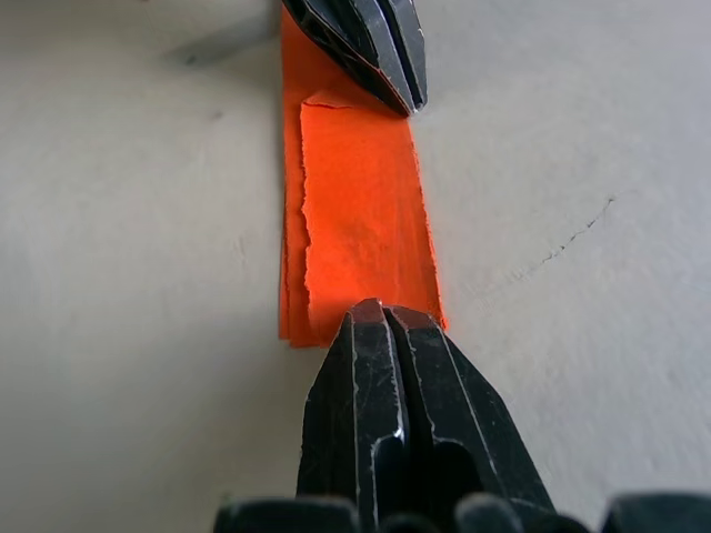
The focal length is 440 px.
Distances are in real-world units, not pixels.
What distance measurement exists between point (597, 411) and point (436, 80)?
11.0cm

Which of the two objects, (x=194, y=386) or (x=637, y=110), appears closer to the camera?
(x=194, y=386)

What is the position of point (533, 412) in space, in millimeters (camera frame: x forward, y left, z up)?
(102, -42, -35)

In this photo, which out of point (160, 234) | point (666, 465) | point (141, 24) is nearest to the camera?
point (666, 465)

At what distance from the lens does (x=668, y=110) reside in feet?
0.457

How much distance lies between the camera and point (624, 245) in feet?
0.394

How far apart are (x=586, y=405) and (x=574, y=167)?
7.0cm

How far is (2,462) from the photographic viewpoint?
0.097 meters

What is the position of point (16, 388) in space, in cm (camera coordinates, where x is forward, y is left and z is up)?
(10.4, 8.3, -3.0)

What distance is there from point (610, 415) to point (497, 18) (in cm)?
13.7

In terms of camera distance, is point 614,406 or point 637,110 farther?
point 637,110

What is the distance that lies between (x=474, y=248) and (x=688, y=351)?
5.9 cm

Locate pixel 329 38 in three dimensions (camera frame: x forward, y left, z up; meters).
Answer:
(0.130, 0.008, 0.068)

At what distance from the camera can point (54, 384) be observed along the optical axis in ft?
0.344

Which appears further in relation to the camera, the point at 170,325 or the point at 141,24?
the point at 141,24

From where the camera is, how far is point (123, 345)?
0.357 feet

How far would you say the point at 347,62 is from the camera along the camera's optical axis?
0.445 feet

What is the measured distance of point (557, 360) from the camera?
0.352 feet

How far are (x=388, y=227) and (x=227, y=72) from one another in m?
0.080

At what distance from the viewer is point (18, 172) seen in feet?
0.427

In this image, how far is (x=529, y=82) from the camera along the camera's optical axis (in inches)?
5.67

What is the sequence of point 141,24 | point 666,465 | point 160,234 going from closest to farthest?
point 666,465, point 160,234, point 141,24
